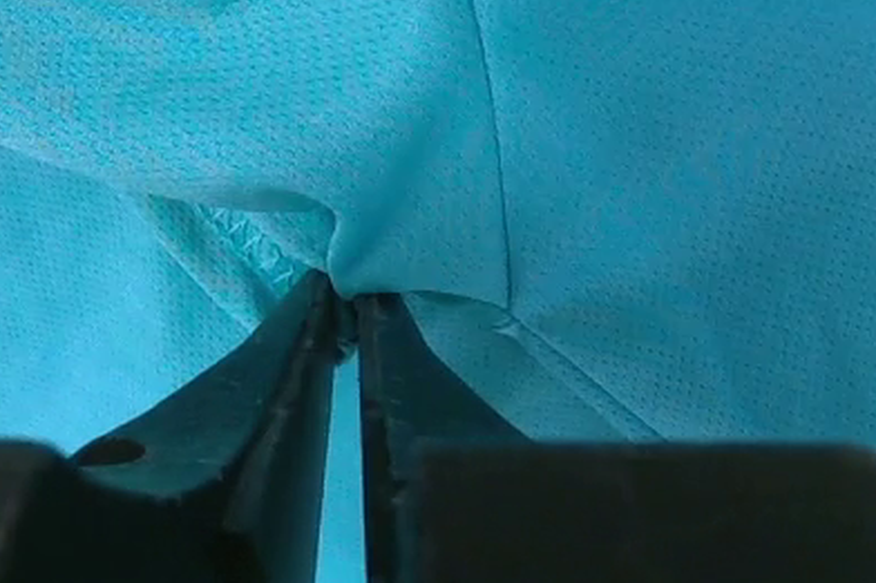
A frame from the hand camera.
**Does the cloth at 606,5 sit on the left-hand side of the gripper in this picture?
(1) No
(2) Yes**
1

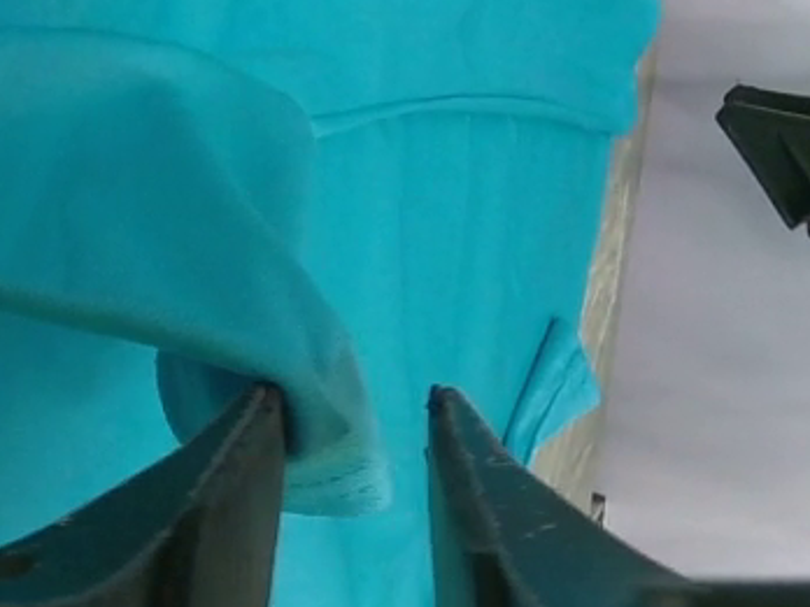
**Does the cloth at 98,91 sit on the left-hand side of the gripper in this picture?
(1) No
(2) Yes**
2

